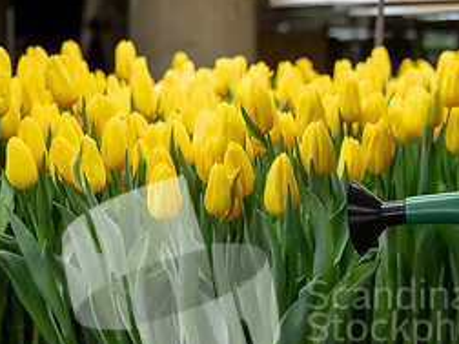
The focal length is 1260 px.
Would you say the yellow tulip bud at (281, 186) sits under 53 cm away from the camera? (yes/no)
no
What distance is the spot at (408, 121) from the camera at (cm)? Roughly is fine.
It's 159 cm away.
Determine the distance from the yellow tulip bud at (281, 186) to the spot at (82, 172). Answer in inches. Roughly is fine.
~9 in
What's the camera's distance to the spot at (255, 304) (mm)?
It's 1352 mm away.
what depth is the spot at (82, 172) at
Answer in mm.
It's roughly 1345 mm from the lens.
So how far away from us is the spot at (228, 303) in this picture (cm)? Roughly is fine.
Depth: 133 cm.
